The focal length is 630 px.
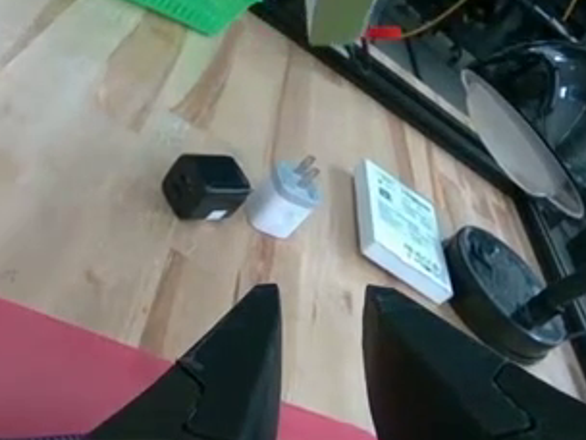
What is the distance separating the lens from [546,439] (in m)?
0.061

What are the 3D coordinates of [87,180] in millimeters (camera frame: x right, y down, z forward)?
(-114, -22, 346)

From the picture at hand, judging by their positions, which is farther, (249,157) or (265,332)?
(249,157)

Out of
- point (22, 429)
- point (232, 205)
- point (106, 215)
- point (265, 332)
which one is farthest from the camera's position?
point (232, 205)

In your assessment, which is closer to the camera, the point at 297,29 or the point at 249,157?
the point at 249,157

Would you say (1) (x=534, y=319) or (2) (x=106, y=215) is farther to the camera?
(1) (x=534, y=319)

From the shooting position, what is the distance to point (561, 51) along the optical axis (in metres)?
0.406

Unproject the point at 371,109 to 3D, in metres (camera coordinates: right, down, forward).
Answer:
(0.086, -0.122, 0.696)

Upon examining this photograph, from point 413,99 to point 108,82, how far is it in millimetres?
439

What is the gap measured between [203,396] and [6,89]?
0.336 m

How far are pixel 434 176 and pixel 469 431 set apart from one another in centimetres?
62.7

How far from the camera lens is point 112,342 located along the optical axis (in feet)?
0.661

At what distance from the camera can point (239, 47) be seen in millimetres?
593

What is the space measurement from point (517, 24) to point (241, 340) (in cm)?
385.8

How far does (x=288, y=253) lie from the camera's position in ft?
1.371

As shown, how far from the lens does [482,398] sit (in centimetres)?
6.9

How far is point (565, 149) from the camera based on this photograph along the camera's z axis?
38.7 centimetres

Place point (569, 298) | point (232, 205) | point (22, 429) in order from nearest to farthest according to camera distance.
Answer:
point (22, 429) → point (232, 205) → point (569, 298)

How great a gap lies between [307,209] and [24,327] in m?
0.239

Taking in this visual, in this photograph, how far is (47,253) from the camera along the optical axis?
295 millimetres

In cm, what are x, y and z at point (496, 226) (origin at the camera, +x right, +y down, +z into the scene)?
(22.1, 0.7, 69.2)

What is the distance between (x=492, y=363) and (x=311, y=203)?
33.1cm

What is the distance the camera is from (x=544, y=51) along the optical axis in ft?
1.332
